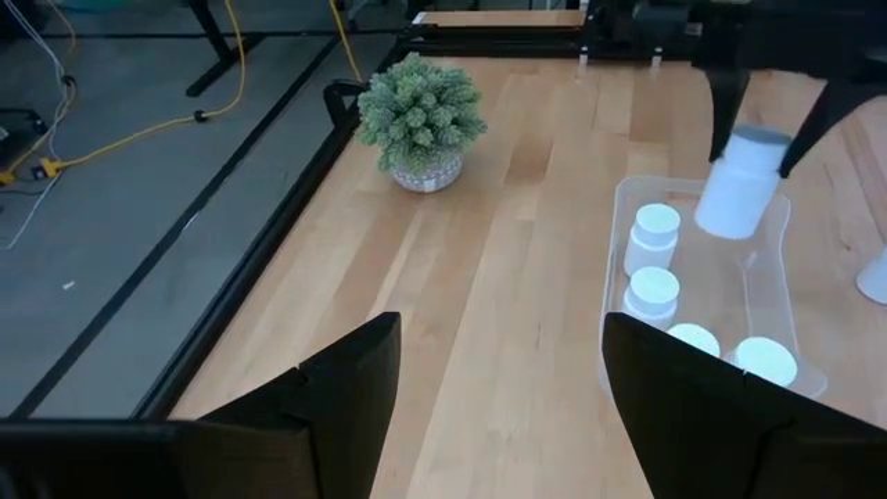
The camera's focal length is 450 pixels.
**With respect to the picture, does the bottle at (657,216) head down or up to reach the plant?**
up

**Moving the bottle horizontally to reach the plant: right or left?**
left

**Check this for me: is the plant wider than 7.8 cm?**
yes

